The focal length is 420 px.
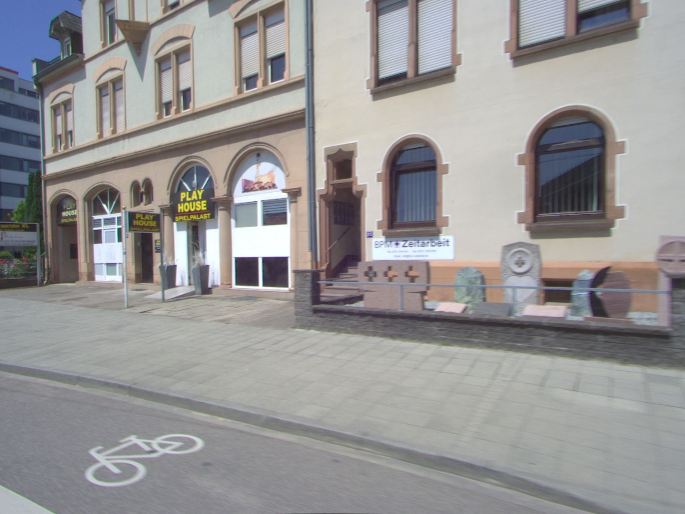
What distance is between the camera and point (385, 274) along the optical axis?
7852 millimetres

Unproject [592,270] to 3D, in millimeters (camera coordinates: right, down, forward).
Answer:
(4516, 233, 7789)

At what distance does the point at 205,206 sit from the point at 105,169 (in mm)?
6304

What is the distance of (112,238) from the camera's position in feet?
56.3

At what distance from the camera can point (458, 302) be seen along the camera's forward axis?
7.89 metres

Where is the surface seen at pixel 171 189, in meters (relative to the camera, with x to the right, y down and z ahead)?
(-5.99, -2.25, 14.50)

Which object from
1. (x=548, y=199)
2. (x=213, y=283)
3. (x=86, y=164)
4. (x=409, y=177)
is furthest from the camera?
(x=86, y=164)

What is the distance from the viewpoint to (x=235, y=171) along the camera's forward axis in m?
12.9

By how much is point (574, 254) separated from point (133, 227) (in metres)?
10.5

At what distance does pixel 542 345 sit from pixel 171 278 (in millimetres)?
11794

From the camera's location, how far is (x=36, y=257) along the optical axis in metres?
19.3

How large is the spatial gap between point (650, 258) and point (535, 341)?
3.48 metres

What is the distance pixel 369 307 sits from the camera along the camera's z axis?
26.3ft

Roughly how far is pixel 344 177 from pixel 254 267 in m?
3.80

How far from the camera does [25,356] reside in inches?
247

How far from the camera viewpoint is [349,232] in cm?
1216

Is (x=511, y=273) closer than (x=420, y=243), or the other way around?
(x=511, y=273)

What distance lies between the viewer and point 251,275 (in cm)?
1278

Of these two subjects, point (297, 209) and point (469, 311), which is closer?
point (469, 311)

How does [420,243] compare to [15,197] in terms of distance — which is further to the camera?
[15,197]

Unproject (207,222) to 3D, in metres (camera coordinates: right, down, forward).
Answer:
(-4.46, -1.11, 13.75)

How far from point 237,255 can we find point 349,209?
380cm

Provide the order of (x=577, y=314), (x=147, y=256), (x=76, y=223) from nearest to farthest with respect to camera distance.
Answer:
(x=577, y=314)
(x=147, y=256)
(x=76, y=223)
